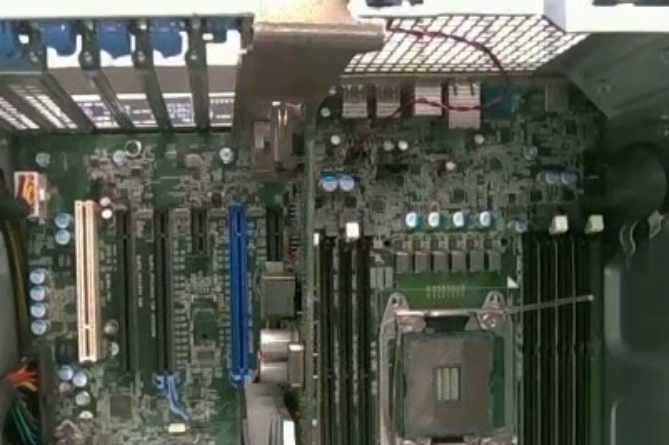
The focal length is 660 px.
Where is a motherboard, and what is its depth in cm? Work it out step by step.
Pixel: (422, 267)
Endpoints: (33, 338), (597, 334)
Span in the image = sqrt((597 - 33)**2 + (338 - 334)**2) = 564 px
Physical span ~ 31.7 cm
Distance from the camera = focal length * physical span / span in the image = 660 * 31.7 / 564 = 37.1 cm
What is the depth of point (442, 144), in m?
0.368
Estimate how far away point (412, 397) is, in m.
0.370
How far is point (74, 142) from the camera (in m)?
0.363
